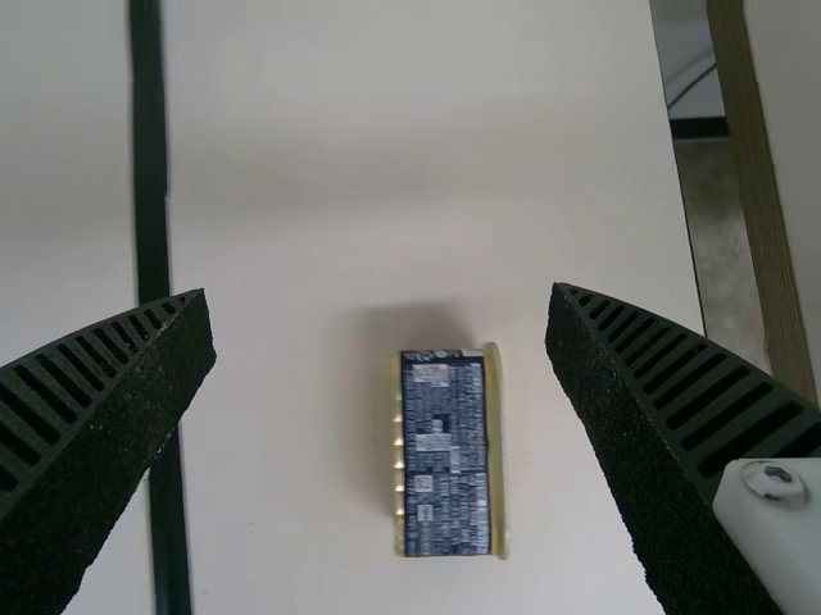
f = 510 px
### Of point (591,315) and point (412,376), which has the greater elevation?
point (591,315)

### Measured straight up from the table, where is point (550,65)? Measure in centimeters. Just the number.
0.0

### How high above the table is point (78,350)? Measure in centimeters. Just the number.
18.9

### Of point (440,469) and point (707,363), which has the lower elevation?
point (440,469)

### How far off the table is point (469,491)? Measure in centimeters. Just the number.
5.1

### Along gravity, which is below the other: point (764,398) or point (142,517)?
point (142,517)

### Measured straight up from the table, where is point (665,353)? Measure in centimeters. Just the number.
19.9

